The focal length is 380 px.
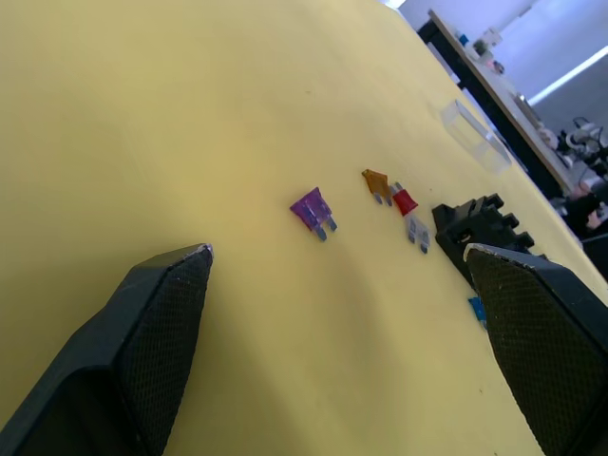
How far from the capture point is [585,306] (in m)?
0.06

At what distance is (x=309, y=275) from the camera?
0.402 ft

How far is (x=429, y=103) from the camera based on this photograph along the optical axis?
393 millimetres

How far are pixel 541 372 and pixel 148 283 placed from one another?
0.07 metres

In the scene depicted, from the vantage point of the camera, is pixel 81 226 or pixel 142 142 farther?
pixel 142 142

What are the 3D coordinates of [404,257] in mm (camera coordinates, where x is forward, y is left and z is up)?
(173, -47, -16)

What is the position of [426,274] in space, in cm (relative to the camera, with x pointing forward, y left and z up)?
(18.0, -6.0, -2.4)

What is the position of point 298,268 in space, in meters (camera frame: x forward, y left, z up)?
(0.121, 0.001, -0.014)

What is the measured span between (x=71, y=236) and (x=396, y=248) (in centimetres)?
13.2

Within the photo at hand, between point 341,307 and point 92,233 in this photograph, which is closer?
point 92,233

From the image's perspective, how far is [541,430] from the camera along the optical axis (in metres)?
0.07

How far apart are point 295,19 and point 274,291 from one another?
0.23 meters

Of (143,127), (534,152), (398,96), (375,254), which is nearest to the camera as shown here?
(143,127)

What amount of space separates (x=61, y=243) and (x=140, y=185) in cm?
2.5

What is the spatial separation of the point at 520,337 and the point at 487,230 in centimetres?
14.1

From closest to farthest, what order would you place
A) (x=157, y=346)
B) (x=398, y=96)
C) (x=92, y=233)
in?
1. (x=157, y=346)
2. (x=92, y=233)
3. (x=398, y=96)

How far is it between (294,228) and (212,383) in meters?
0.06

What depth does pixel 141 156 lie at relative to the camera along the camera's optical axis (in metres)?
0.10

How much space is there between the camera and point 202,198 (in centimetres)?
11.1

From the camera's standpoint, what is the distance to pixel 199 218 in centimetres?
10.6

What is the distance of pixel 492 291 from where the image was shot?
0.293 feet

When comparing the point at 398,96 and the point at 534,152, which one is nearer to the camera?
the point at 398,96

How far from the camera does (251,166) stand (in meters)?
0.13
